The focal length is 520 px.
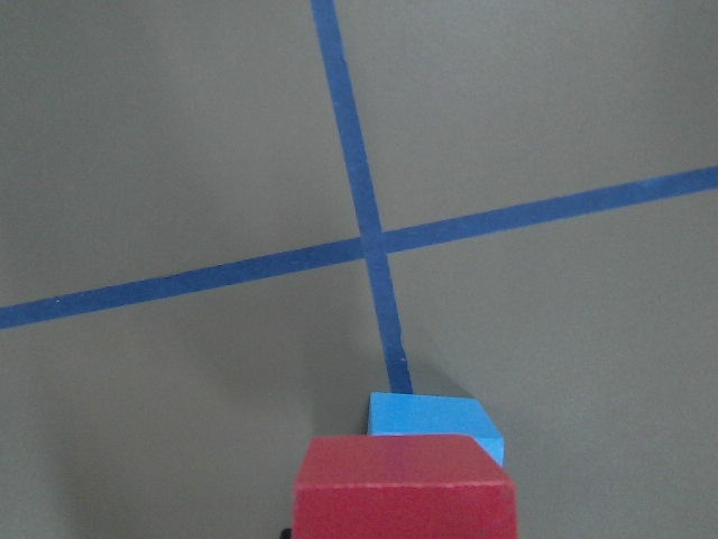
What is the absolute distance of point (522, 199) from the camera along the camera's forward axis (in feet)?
0.77

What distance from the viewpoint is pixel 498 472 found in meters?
0.14

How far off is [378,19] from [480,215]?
98mm

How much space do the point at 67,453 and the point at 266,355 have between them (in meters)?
0.11

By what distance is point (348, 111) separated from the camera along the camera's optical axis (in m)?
0.23

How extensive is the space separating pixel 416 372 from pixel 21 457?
0.19 meters

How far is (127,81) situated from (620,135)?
0.734ft

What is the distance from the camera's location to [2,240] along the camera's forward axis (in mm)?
242

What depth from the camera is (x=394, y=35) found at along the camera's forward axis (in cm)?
23.2

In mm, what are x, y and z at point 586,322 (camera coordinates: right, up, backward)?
(104, -23, -239)

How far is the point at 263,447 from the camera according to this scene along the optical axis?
0.809 feet

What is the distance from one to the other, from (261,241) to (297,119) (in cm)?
5.8

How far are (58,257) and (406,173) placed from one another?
0.544 ft

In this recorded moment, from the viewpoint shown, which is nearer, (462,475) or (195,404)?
(462,475)

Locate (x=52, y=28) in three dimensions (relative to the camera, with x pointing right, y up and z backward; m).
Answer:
(-0.139, 0.110, -0.235)

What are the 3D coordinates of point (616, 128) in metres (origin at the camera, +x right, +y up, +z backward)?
(0.115, 0.064, -0.233)

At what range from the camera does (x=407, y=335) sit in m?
0.24

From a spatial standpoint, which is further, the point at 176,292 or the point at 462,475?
the point at 176,292

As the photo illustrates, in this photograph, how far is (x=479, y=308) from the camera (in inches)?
9.45

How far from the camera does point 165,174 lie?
0.24 metres
